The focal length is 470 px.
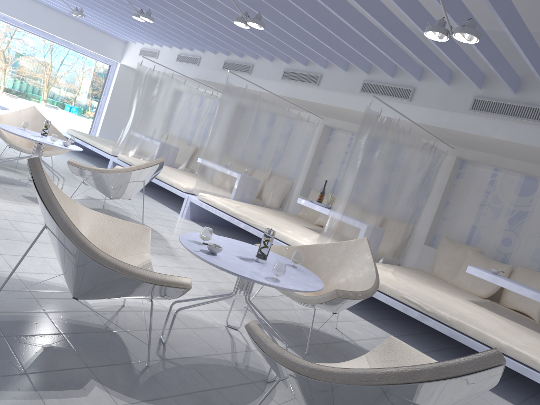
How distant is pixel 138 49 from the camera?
31.6ft

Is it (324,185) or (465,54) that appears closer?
(465,54)

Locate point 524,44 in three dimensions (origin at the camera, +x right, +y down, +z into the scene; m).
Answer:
(1.90, -1.18, 3.49)

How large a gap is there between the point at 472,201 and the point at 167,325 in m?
4.50

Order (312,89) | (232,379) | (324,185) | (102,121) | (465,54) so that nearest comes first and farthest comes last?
(232,379)
(465,54)
(324,185)
(312,89)
(102,121)

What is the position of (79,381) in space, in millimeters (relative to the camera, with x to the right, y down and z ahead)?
(-760, 712, 1864)

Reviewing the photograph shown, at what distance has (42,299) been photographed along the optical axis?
245 centimetres

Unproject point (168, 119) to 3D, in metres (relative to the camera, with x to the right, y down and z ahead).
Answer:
(-1.74, -1.42, 8.01)

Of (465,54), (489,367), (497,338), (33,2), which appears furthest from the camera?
(33,2)

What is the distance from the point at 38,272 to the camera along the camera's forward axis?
9.10 feet

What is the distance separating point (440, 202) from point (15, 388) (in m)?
5.29

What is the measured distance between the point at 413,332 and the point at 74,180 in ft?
14.8

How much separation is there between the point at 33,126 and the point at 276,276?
4.77 metres

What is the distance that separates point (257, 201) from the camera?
7.00 m

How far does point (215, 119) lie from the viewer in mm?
5969

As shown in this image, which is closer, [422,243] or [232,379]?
[232,379]

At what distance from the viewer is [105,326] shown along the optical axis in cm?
240

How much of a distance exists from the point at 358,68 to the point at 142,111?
379cm

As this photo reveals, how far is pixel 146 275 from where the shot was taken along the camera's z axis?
1.93m

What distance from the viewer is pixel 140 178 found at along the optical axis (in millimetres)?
4602

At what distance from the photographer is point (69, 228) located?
188cm

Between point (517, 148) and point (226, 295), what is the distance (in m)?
3.66

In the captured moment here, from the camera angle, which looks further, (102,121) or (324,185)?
(102,121)
